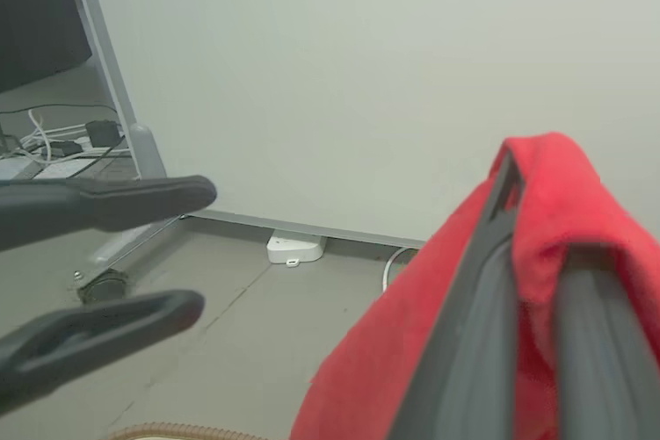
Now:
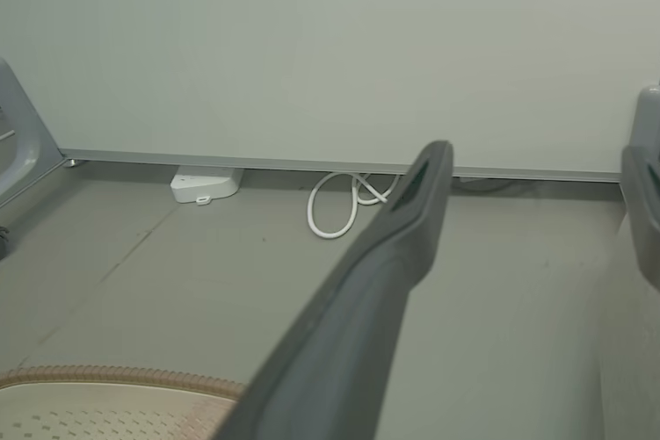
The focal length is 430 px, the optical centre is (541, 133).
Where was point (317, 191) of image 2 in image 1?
[391, 263]
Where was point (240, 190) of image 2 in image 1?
[324, 255]
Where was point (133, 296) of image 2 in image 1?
[226, 351]
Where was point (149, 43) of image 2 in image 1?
[274, 127]
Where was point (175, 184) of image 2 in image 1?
[270, 246]
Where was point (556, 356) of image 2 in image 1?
out of view
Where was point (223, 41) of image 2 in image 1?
[335, 130]
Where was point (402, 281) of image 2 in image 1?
on the gripper
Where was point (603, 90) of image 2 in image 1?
out of view
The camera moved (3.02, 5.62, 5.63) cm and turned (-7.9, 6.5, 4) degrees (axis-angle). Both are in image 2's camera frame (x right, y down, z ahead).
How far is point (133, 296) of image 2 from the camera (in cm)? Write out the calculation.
Same point in image 1: (226, 351)
Lens distortion: too large to triangulate
Depth by eye ≈ 54.5 cm
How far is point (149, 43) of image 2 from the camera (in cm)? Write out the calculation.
Same point in image 1: (274, 127)
Lens distortion: too large to triangulate
Depth by eye ≈ 56.5 cm
